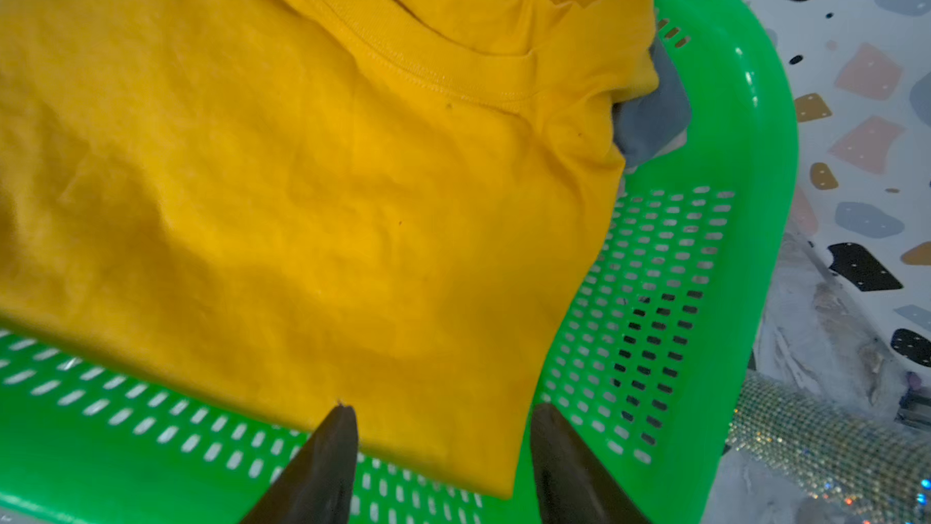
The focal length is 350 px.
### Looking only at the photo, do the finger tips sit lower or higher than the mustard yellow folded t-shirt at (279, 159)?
Lower.

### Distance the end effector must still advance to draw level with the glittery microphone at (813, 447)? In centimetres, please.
2.5 centimetres.

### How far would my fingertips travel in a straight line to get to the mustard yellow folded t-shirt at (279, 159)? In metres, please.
0.111 metres.

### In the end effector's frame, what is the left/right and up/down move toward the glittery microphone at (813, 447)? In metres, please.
Right 0.146 metres; down 0.047 metres.

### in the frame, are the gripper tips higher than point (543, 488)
Yes.

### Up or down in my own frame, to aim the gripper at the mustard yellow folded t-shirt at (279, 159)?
Up.

